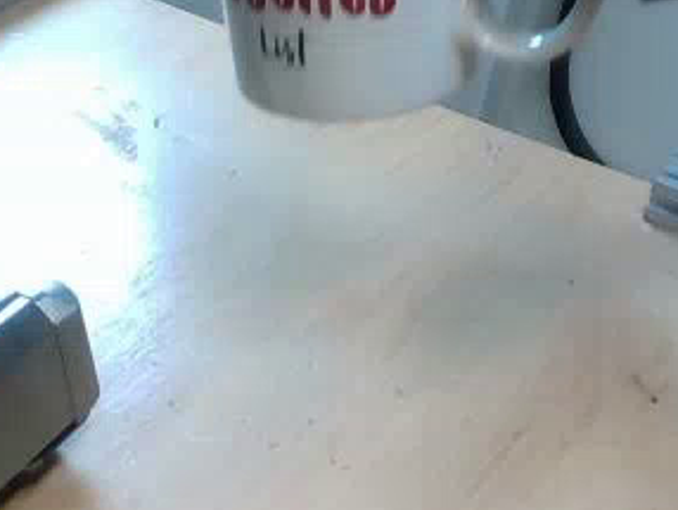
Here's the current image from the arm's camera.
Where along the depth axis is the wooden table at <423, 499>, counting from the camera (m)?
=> Depth: 0.47 m.
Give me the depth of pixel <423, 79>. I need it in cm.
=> Close to 45 cm.
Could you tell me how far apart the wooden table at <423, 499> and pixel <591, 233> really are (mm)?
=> Close to 198 mm.
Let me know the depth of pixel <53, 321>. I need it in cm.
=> I'd estimate 43 cm.
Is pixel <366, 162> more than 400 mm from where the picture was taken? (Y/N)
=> Y
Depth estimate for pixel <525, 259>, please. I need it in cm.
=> About 60 cm.
